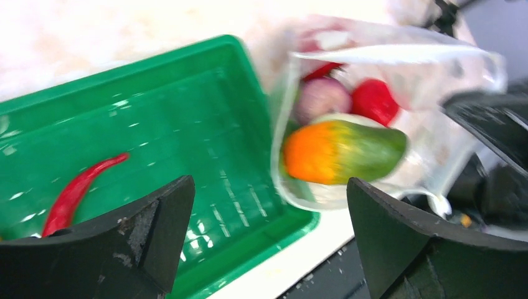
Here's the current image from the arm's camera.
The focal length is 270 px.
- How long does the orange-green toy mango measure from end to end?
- 10.9 centimeters
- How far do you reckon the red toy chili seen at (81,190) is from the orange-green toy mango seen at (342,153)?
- 26.9 centimeters
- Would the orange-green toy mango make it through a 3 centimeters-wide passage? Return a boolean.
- False
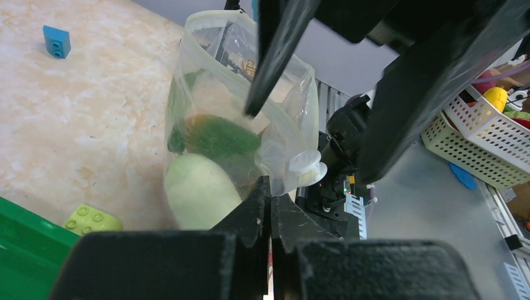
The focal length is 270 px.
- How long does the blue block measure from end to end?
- 4.4 centimeters
